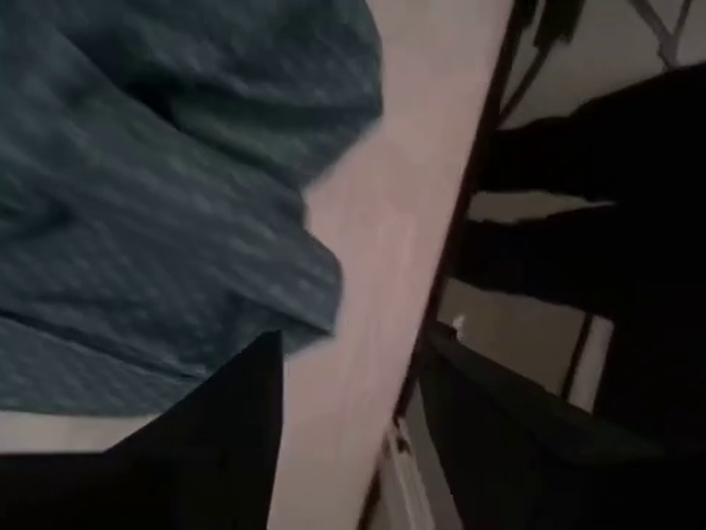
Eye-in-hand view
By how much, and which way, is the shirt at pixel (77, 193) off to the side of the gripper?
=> 10.2 cm to the left.
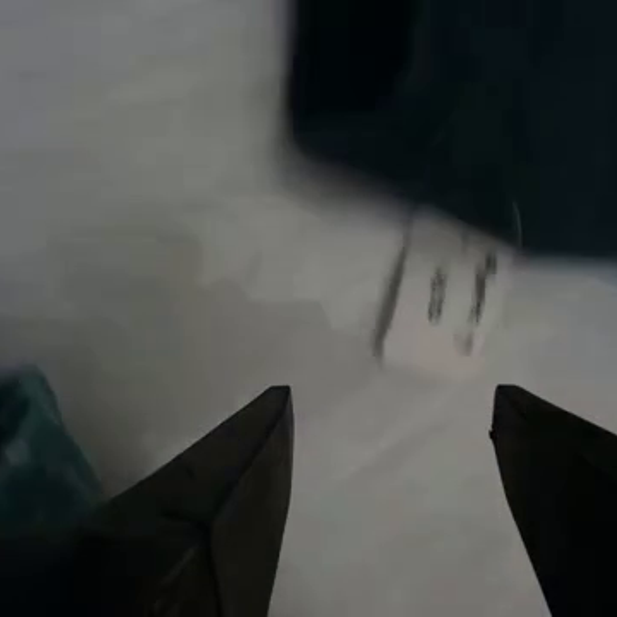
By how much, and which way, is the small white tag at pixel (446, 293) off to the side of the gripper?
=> 2.2 cm to the right.
